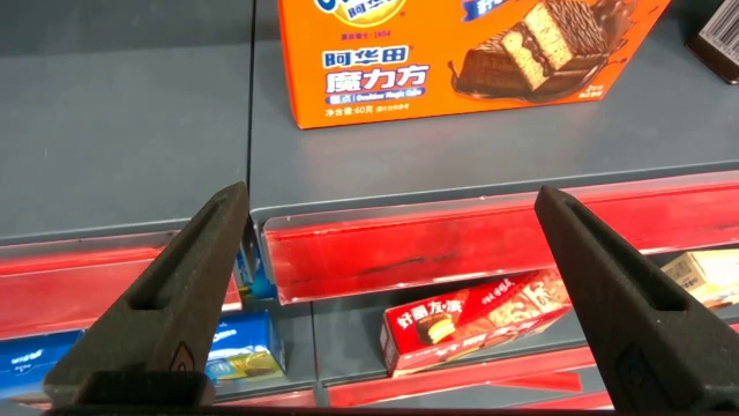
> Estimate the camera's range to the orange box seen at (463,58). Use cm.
About 18.7 centimetres
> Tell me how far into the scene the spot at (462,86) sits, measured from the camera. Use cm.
About 20.1 centimetres
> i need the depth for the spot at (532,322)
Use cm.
About 50.8 centimetres
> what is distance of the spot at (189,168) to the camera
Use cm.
About 18.9 centimetres
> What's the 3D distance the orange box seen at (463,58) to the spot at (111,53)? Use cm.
About 21.7 centimetres
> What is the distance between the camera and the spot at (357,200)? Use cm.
About 18.2 centimetres
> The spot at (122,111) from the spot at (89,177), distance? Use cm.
About 4.6 centimetres
